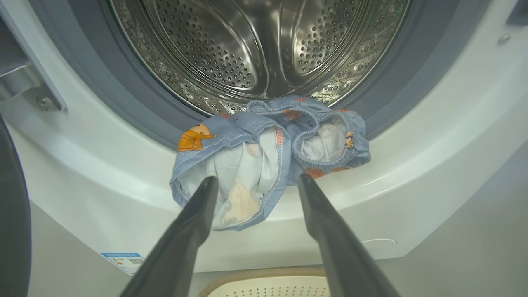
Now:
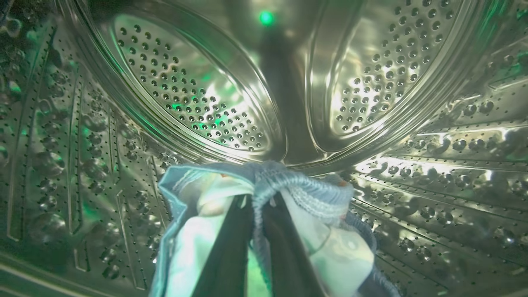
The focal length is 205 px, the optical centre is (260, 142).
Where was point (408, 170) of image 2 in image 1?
[337, 86]
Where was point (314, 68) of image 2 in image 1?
[284, 27]
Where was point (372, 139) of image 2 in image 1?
[321, 75]
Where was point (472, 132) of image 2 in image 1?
[366, 59]
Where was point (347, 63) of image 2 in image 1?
[303, 24]
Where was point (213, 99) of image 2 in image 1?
[220, 48]
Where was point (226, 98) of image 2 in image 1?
[229, 48]
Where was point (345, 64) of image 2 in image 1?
[302, 25]
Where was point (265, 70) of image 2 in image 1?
[255, 28]
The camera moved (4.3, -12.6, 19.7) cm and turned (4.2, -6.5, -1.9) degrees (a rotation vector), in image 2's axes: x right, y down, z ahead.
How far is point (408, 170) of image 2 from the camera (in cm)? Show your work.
In image 1: (337, 86)
Lens distortion: small
Without the rotation = (337, 86) rotated by (-4.2, 6.5, 1.9) degrees = (365, 102)
Parallax in y = 102 - 170 = -68 px
Pixels from centre = 102 - 142 = -40 px
Depth = (focal length × move down - pixels from centre × move ahead) / parallax = (205 × (-12.6) - (-40) × 19.7) / (-68) = (-2583 - (-788)) / (-68) = -1795 / (-68) = 26.4 cm
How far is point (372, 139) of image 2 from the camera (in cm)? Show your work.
In image 1: (321, 75)
Lens distortion: small
Without the rotation = (321, 75) rotated by (-4.2, 6.5, 1.9) degrees = (348, 91)
Parallax in y = 91 - 139 = -48 px
Pixels from centre = 91 - 142 = -51 px
Depth = (focal length × move down - pixels from centre × move ahead) / parallax = (205 × (-12.6) - (-51) × 19.7) / (-48) = (-2583 - (-1004.7)) / (-48) = -1578.3 / (-48) = 32.9 cm
